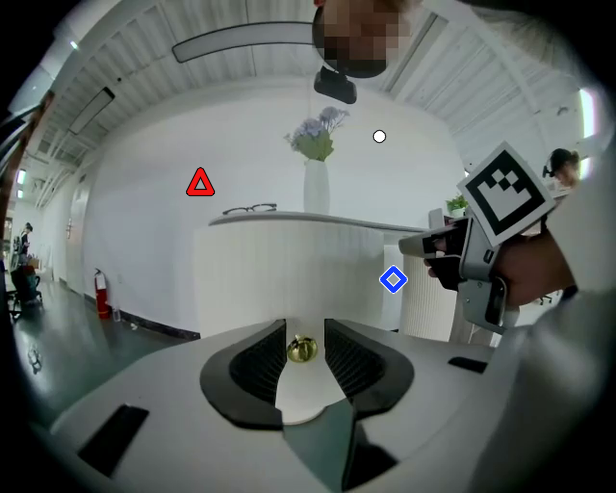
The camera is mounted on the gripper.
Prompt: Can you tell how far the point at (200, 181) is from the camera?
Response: Around 872 mm

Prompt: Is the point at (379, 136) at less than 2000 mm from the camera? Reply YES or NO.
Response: YES

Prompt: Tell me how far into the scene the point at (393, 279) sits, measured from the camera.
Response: Around 947 mm

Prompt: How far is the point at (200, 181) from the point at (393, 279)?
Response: Around 1577 mm

